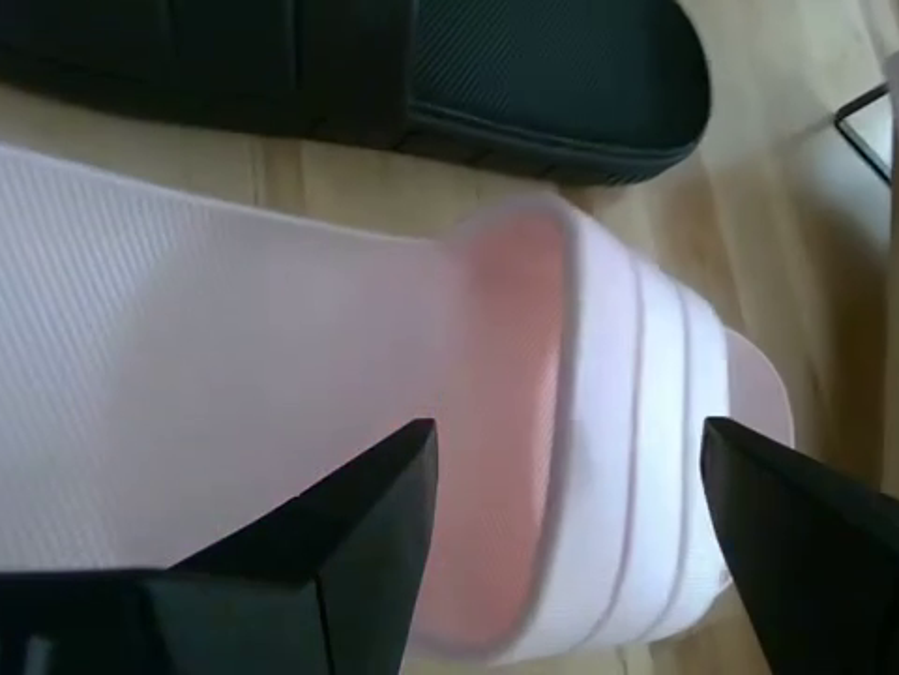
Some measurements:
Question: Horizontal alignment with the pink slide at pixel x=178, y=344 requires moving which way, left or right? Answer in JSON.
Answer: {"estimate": "left"}

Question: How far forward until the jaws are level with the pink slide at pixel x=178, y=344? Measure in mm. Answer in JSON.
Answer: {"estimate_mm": 34}

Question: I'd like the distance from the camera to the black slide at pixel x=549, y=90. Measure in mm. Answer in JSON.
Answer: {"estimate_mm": 196}

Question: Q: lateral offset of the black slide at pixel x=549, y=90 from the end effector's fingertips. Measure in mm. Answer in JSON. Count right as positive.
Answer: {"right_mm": -1}

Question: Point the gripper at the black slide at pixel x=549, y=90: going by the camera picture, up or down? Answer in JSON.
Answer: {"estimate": "up"}

